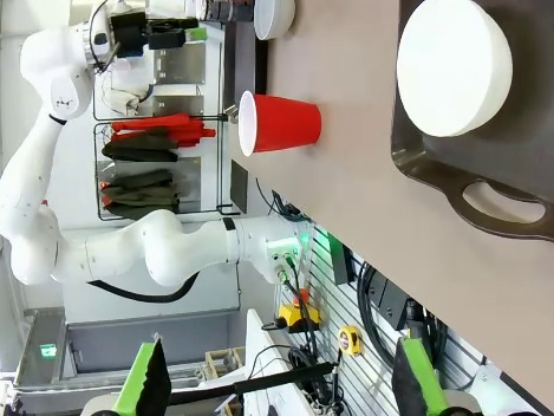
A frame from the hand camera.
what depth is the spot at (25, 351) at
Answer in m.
The depth is 3.339 metres.
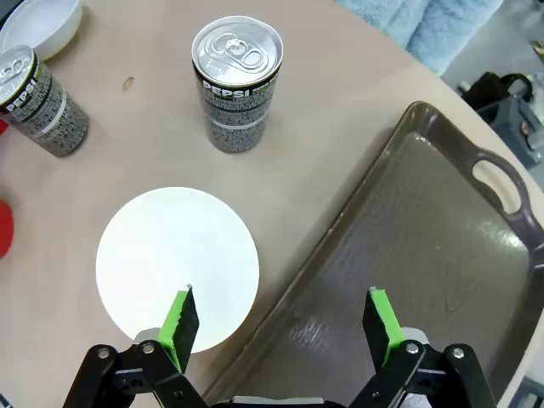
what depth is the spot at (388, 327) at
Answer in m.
The depth is 0.102 metres.
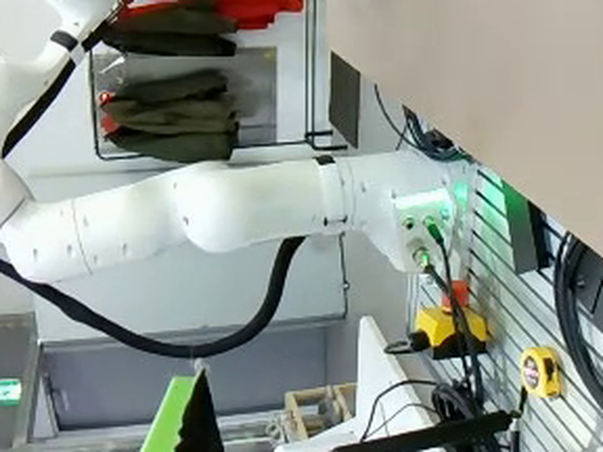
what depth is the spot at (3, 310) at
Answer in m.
The depth is 4.354 metres.
